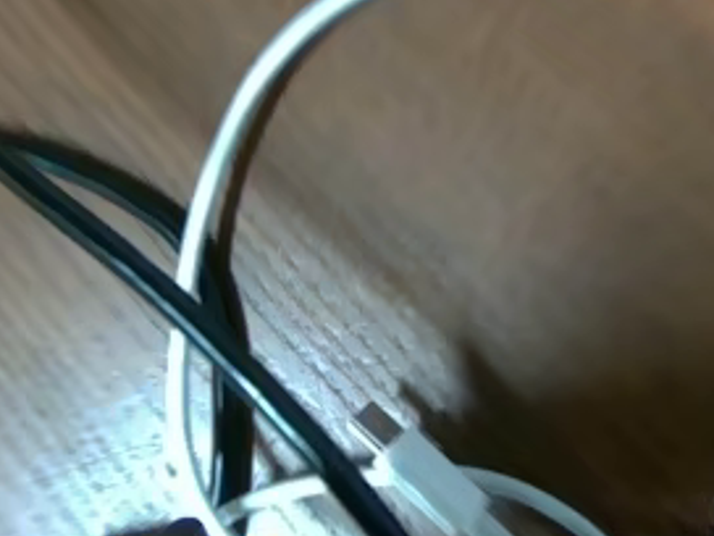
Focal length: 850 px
(1) What depth would a depth sensor at the camera report for the point at (497, 508)?
Solution: 5.3 inches
(2) How far is it from the point at (148, 342) over to the point at (497, 508)?
Solution: 2.6 inches
(3) what's the real distance the point at (219, 101) to the point at (179, 143)
Solution: 0.4 inches
(4) How far does the camera sit from the point at (584, 285)?
Solution: 5.3 inches
(5) Guess how far the point at (295, 64) is from the lens.
Solution: 5.9 inches
(6) Guess how far the point at (148, 342) is from the lens.
Solution: 6.0 inches
(7) Compute the depth of the point at (179, 143) in camera coordinates.
Solution: 6.1 inches
(8) The point at (119, 484) — depth?
Solution: 6.0 inches
